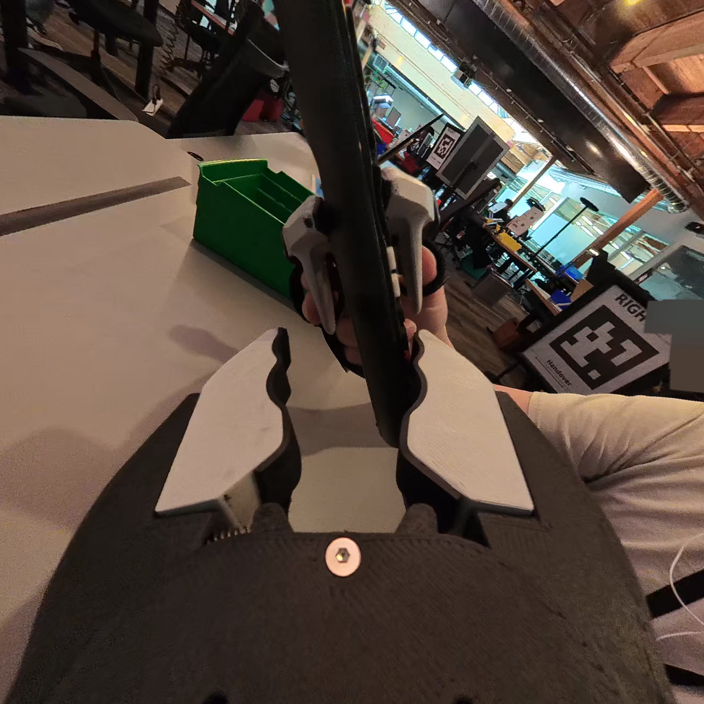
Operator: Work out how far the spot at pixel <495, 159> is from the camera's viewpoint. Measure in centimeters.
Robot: 160.3 cm
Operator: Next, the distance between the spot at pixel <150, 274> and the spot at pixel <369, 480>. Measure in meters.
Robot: 0.340 m
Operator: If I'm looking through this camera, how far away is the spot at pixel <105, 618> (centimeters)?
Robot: 4.5 cm
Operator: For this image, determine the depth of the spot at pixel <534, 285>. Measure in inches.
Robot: 122.5 in
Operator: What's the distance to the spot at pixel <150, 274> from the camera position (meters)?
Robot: 0.342 m
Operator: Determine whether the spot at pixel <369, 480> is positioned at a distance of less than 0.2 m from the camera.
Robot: No
